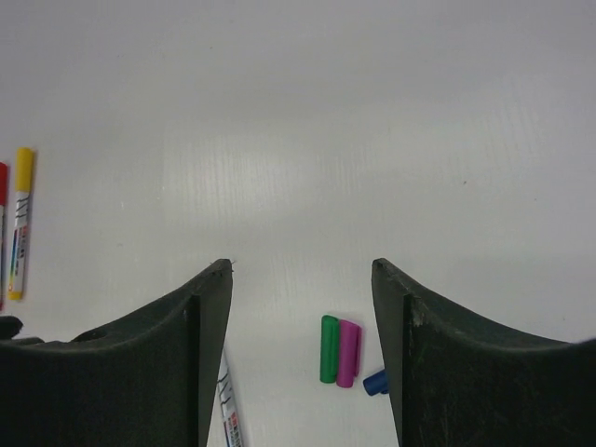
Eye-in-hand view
Relative to the yellow cap at pixel (23, 154), does the magenta cap at pixel (350, 332) belong to the background or the foreground of the shot?
(a) the foreground
(b) the background
Answer: a
A point one quarter of the way from the dark blue cap at pixel (375, 384) toward the yellow cap at pixel (23, 154) lies on which side of the dark blue cap at pixel (375, 384), left or right?
(a) right
(b) left
Answer: b
Would `dist(the yellow cap at pixel (23, 154)) > dist(the magenta cap at pixel (350, 332))` evaluate to true, with dist measured from the camera?
(a) no
(b) yes
Answer: b
After mirroring the image horizontally, which of the two has the smaller x coordinate, the yellow cap at pixel (23, 154) or the dark blue cap at pixel (375, 384)?
(a) the dark blue cap
(b) the yellow cap
Answer: a
